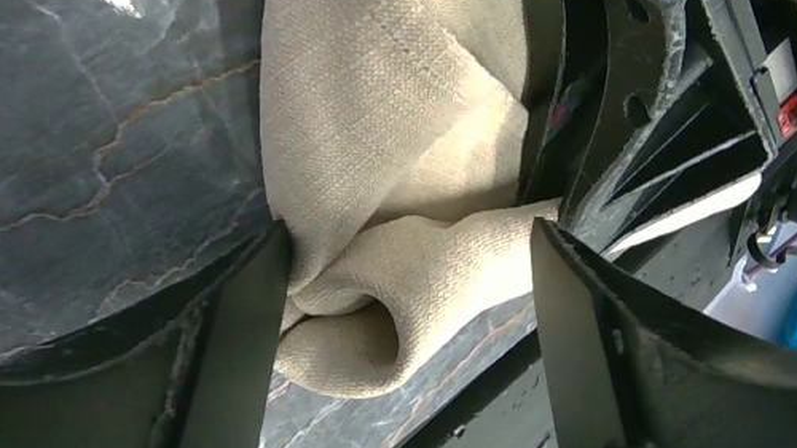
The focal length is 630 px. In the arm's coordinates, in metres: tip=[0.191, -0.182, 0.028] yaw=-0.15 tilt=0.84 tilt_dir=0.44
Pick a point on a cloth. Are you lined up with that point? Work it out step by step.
Cloth: at (394, 43)
Going straight down, the gripper lands at: (370, 214)
Error right in the image ≈ 0.006 m
Error up in the image ≈ 0.043 m
Image right, in the arm's axes = (cos(yaw), sin(yaw)) = (cos(-0.15), sin(-0.15)) = (0.989, -0.149)
Image up, in the arm's axes = (-sin(yaw), cos(yaw)) = (0.149, 0.989)
Move = error right · image right + error up · image up = 0.006 · (0.989, -0.149) + 0.043 · (0.149, 0.989) = (0.012, 0.042) m
Target = tip + move = (0.191, -0.182) + (0.012, 0.042) = (0.203, -0.140) m
Distance to move = √(0.012² + 0.042²) = 0.044 m
Lined up (within 0.02 m)? 0.044 ≥ 0.02, so no
